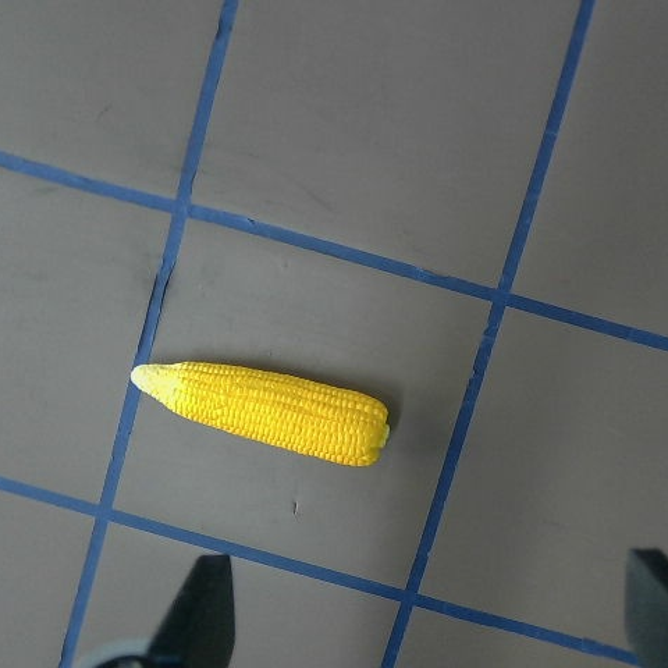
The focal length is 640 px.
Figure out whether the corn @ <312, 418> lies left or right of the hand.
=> Left, I think.
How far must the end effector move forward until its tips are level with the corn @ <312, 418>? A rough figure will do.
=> The corn @ <312, 418> is 0.27 meters ahead.
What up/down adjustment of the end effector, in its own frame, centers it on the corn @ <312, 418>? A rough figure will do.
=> Move the gripper 0.03 meters down.
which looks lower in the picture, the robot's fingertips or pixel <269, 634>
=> Pixel <269, 634> is lower in the picture.
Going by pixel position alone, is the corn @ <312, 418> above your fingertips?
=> Yes.
